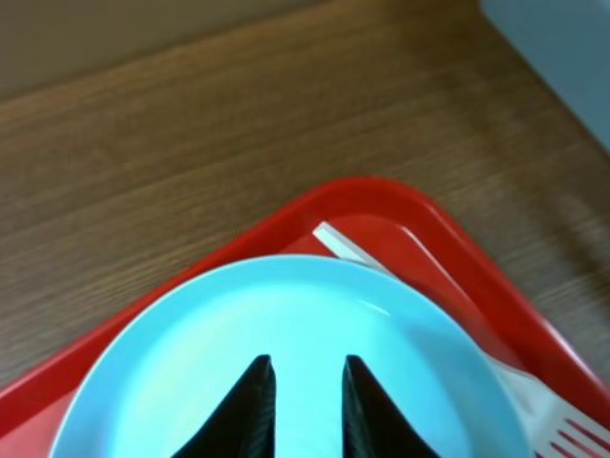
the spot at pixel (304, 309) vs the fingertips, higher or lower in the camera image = Higher.
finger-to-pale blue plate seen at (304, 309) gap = 4.0 in.
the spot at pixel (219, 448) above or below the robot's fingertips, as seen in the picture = Below.
